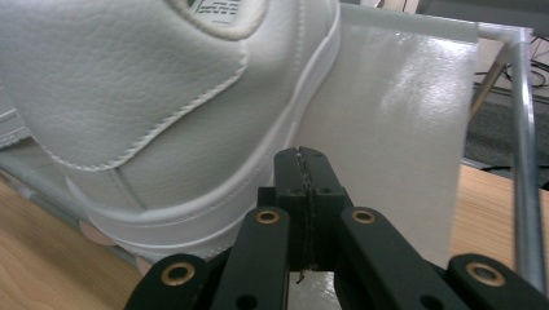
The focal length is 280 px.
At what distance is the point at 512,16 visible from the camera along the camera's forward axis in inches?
49.01

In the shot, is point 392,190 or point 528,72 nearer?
point 392,190

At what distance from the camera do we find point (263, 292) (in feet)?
0.162

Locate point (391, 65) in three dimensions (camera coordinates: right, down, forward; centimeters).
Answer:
(8.7, -6.6, 20.7)

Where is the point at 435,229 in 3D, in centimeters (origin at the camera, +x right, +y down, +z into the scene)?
(7.1, 3.3, 12.2)

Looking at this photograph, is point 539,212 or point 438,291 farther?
point 539,212

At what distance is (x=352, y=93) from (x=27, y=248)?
0.400 meters

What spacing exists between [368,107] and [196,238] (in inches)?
5.31

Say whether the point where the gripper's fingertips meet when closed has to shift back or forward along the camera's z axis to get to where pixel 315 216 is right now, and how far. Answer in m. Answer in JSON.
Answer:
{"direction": "back", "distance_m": 0.035}

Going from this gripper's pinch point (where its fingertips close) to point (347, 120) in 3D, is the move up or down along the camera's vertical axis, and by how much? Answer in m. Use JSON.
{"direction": "up", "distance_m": 0.028}

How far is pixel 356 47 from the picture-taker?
224 mm

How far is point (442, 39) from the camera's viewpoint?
220 mm

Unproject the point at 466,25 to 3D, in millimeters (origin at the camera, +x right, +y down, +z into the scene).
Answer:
(156, -105, 225)

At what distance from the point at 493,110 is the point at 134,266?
1.596 m

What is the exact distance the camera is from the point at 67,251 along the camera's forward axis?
323 millimetres

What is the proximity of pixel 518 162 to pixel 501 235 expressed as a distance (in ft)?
0.694

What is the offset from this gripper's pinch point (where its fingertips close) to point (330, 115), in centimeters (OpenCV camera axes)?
(2.9, -3.2, 7.3)

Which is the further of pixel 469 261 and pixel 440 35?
pixel 440 35

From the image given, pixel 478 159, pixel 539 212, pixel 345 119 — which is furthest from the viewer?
pixel 478 159

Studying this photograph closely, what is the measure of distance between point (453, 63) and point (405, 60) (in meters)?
0.033

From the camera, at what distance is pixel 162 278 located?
0.178 ft

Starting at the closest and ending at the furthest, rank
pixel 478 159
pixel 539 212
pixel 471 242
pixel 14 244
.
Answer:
pixel 539 212
pixel 471 242
pixel 14 244
pixel 478 159

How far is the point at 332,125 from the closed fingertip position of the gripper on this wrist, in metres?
0.078

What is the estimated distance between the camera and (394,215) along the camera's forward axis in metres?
0.132

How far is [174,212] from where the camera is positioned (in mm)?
115

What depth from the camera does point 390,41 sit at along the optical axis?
0.224 m

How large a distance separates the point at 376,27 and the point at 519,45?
0.103 meters
